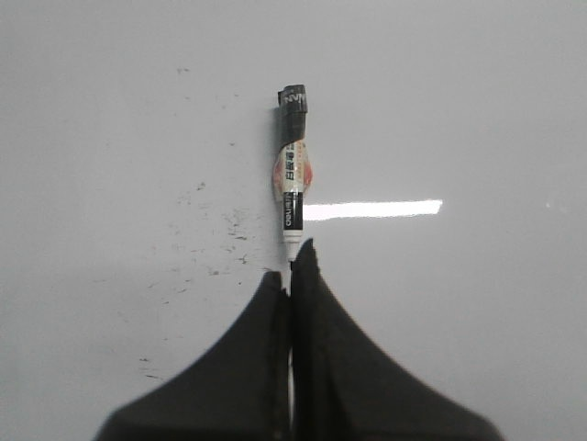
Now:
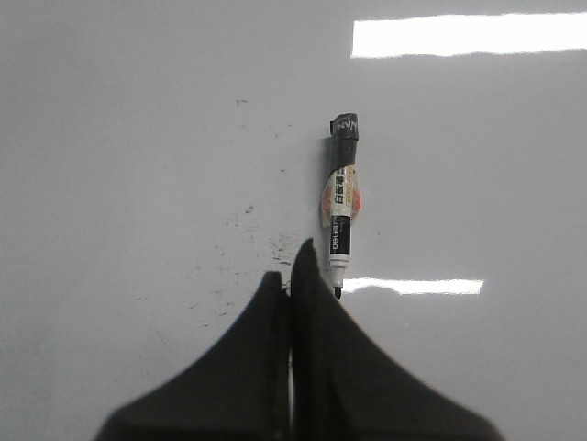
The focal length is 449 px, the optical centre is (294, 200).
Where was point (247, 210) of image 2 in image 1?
[198, 187]
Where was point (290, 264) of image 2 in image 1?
[246, 239]
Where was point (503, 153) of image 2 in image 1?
[448, 117]
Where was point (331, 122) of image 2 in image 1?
[279, 93]
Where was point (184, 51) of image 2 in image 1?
[117, 16]
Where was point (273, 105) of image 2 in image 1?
[218, 74]
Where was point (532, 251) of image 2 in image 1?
[473, 211]
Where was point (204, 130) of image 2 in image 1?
[147, 104]
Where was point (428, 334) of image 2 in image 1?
[378, 295]
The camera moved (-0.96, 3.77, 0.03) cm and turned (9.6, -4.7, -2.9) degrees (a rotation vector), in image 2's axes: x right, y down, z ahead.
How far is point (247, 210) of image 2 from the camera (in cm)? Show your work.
In image 1: (198, 187)
Lens distortion: small
With the camera's turn undone = (198, 187) rotated by (-9.6, 4.7, 2.9) degrees = (234, 258)
Parallax in y = 258 − 210 = 48 px
Pixels from centre = 258 − 200 = 58 px
Depth = (focal length × move down − pixels from centre × move ahead) / parallax = (449 × 3.77 − 58 × 0.03) / 48 = (1692.73 − 1.74) / 48 = 1690.99 / 48 = 35.2 cm
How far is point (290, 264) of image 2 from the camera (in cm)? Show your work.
In image 1: (246, 239)
Lens distortion: small
With the camera's turn undone = (246, 239) rotated by (-9.6, 4.7, 2.9) degrees = (278, 315)
Parallax in y = 315 − 264 = 51 px
Pixels from centre = 315 − 200 = 115 px
Depth = (focal length × move down − pixels from centre × move ahead) / parallax = (449 × 3.77 − 115 × 0.03) / 51 = (1692.73 − 3.45) / 51 = 1689.28 / 51 = 33.1 cm
